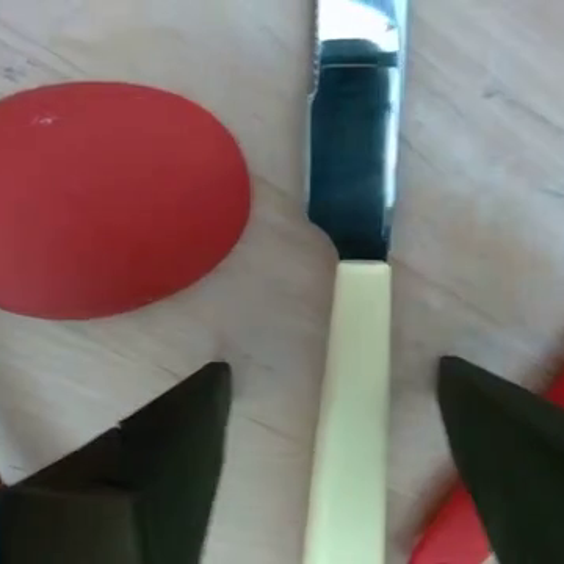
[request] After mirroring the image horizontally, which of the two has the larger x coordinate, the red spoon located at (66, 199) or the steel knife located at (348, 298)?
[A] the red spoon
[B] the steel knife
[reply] A
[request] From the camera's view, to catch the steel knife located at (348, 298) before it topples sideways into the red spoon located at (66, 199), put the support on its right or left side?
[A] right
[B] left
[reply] B
